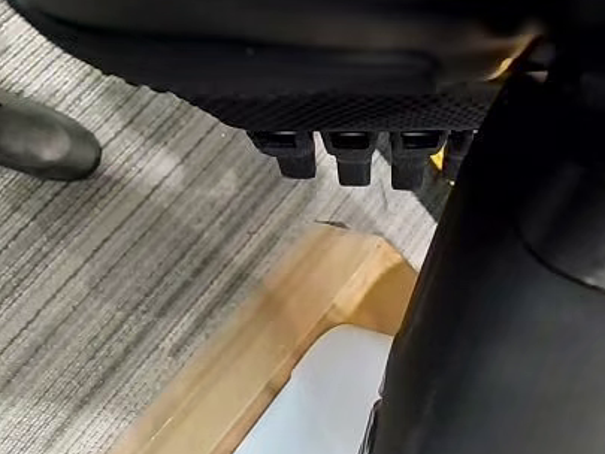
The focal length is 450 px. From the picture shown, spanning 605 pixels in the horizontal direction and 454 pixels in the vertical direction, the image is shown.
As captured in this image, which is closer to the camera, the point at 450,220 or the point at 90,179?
the point at 450,220

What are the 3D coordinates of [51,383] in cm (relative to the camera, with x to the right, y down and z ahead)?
(-25.7, 16.3, 53.2)

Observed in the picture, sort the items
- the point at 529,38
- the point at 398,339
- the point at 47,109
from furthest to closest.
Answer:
1. the point at 47,109
2. the point at 398,339
3. the point at 529,38

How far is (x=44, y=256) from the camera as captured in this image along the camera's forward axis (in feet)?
1.70

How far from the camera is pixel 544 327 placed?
0.183 ft

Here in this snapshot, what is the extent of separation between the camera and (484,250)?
0.06m

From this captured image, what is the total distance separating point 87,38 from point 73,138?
483mm

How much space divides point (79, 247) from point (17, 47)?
20.6cm

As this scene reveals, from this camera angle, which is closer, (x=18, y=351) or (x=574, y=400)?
(x=574, y=400)

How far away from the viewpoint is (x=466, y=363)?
6.3cm

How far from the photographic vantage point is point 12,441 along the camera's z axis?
20.87 inches

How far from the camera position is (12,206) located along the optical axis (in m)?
0.51

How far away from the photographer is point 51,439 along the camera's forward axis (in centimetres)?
53.8

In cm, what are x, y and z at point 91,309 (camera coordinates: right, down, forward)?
(-21.9, 8.8, 53.4)

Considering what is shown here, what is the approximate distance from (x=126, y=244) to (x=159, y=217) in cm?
4.3

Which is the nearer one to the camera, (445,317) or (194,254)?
(445,317)

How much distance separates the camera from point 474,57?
0.05 metres

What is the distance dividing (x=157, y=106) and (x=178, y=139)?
0.04 meters

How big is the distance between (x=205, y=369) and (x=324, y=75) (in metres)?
0.50

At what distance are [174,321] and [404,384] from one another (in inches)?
20.21

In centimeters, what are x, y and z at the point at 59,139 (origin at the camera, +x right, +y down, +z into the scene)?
(-23.2, -8.6, 49.2)

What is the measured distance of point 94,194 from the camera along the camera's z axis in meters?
0.52

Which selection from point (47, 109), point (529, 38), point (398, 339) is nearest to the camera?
point (529, 38)
